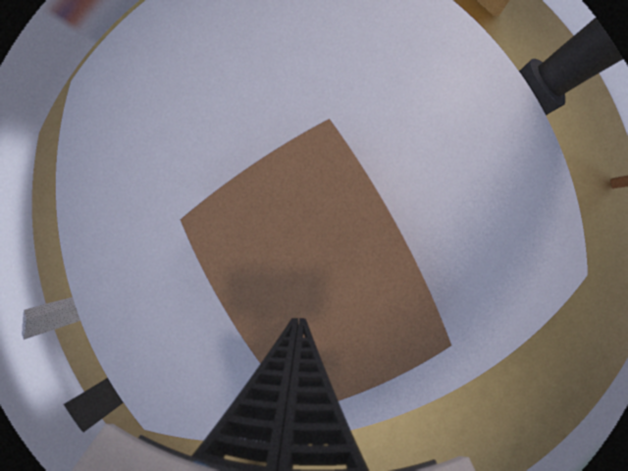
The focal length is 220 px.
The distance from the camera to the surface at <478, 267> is 18.8cm.
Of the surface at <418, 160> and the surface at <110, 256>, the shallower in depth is the surface at <418, 160>.
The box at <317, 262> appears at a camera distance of 16.2cm.
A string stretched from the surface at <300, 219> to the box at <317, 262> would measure 3.4cm.
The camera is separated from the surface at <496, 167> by 18.1cm.
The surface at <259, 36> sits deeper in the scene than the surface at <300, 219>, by 4.5cm.
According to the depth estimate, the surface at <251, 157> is 21.2cm from the camera.
